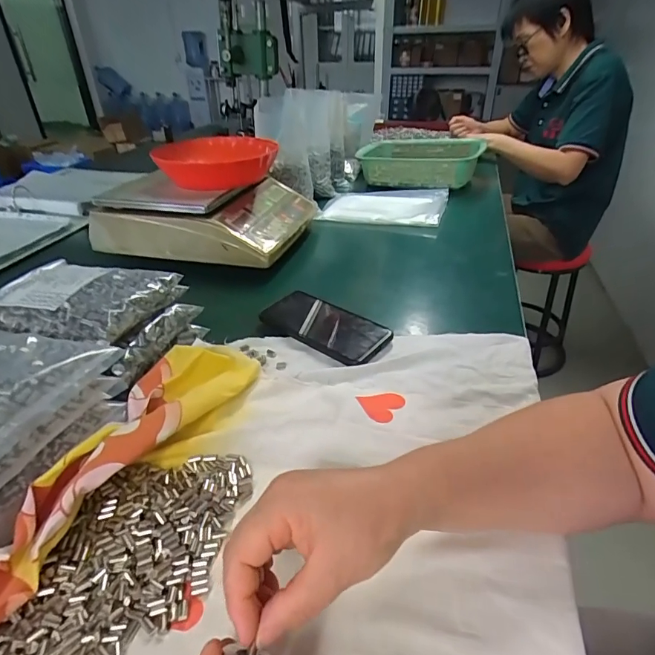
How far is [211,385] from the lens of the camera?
16.49 inches

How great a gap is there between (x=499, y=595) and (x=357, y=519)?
0.13 meters

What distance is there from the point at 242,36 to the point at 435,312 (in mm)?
1113

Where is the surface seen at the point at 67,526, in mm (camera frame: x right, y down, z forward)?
(-177, 135, 293)

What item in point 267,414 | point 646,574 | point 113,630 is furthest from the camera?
point 646,574

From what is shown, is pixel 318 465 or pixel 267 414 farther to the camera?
pixel 267 414

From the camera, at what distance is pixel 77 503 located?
29.9 cm

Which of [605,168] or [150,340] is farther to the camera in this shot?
[605,168]

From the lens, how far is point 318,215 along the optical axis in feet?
2.96

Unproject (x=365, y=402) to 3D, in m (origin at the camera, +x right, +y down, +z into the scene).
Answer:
(0.037, 0.074, 0.425)

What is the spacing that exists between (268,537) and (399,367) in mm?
280

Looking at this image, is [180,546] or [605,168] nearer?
[180,546]

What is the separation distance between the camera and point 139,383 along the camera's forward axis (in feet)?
1.36

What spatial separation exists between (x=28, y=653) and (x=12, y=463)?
11.9 cm

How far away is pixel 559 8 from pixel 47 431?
1343 millimetres

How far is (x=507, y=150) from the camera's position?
3.738 ft

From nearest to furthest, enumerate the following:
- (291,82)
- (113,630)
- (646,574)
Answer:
1. (113,630)
2. (646,574)
3. (291,82)

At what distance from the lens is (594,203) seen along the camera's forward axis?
4.216ft

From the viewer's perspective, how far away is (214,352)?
440 mm

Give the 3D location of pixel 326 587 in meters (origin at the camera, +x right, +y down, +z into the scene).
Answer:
(-0.001, 0.130, 0.215)

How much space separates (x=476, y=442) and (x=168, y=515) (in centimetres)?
23.1

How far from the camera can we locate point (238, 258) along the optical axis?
0.66 m

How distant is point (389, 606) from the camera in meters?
0.27
